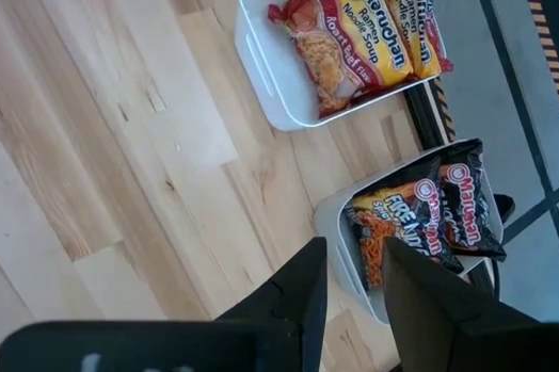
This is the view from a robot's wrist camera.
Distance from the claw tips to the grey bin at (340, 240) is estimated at 0.22 m.
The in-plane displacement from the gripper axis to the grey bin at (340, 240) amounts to 0.01 m right and 0.10 m down.
